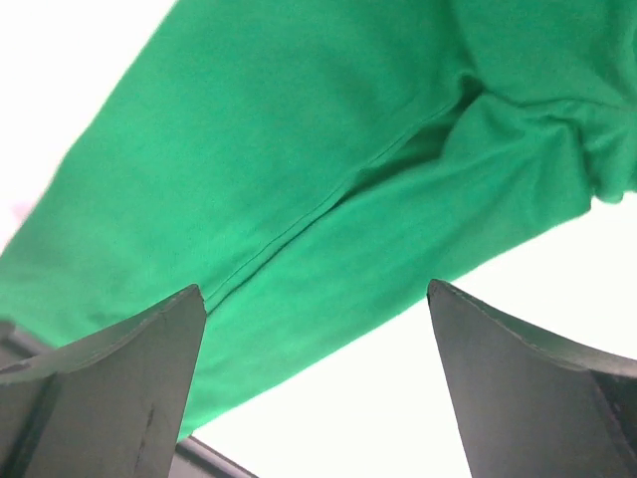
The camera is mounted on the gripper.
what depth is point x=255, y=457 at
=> 0.361 meters.
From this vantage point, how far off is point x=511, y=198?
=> 0.207 meters.
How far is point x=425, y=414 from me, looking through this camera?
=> 0.294 meters.
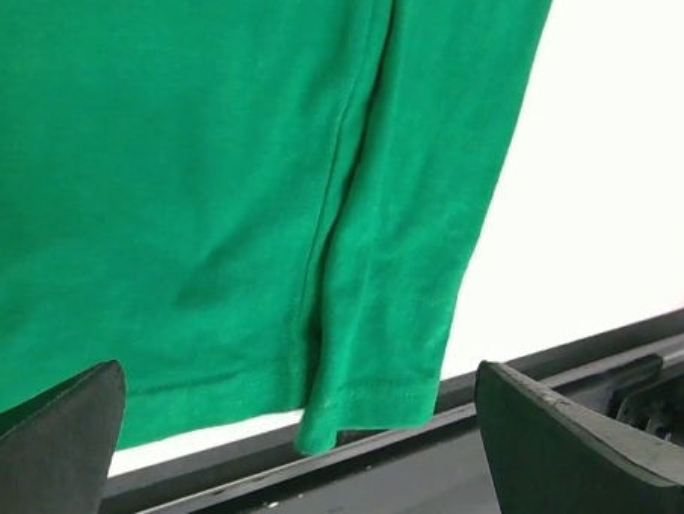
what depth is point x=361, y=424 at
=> 0.264 meters.
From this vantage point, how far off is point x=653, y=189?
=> 0.350 meters.
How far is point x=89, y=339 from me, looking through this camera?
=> 0.185 meters.
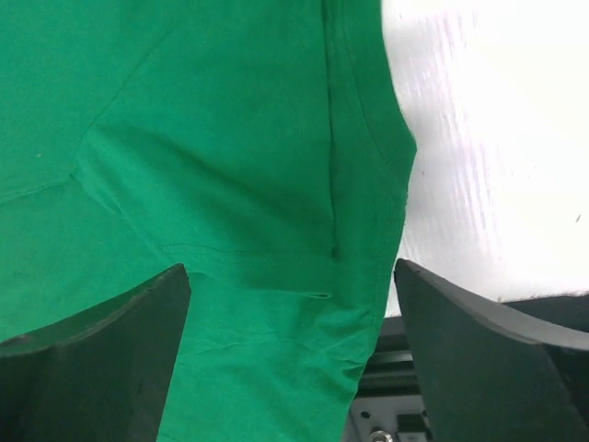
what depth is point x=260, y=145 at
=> 0.202 meters.
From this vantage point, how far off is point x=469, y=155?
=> 0.176 meters.
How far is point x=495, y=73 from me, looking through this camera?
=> 0.162 meters.
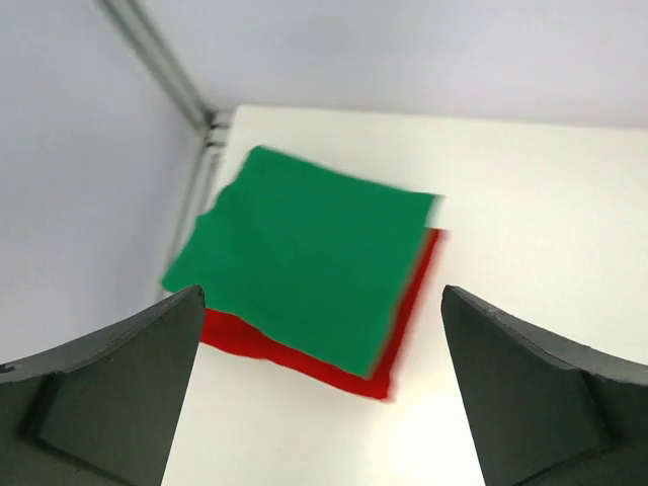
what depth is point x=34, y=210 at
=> 0.336 meters.
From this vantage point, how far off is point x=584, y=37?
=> 0.353 meters.
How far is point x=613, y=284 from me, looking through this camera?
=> 0.412 meters.
